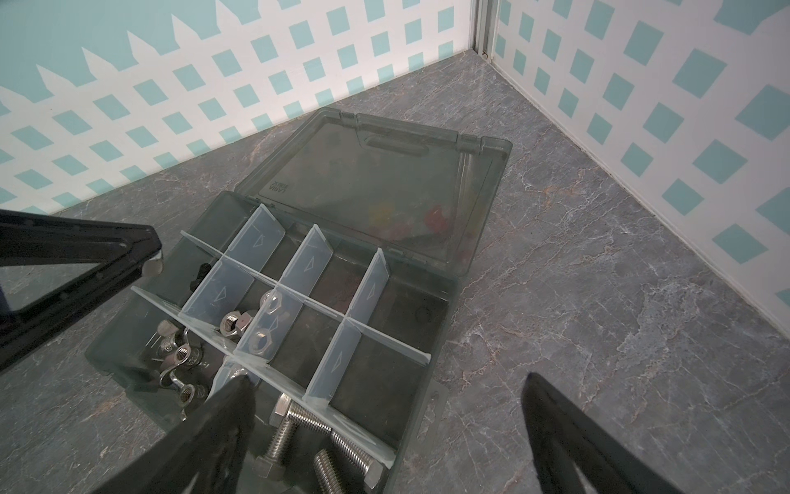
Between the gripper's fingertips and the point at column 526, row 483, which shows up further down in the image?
In the image, the point at column 526, row 483 appears further down.
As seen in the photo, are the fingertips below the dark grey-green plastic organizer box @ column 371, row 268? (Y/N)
Y.
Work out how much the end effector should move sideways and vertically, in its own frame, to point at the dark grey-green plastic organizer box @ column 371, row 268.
The alignment correction needed for the dark grey-green plastic organizer box @ column 371, row 268 in gripper coordinates is 1.2 cm left and 4.3 cm down.
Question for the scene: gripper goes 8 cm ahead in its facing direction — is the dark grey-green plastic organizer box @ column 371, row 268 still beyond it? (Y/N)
Y
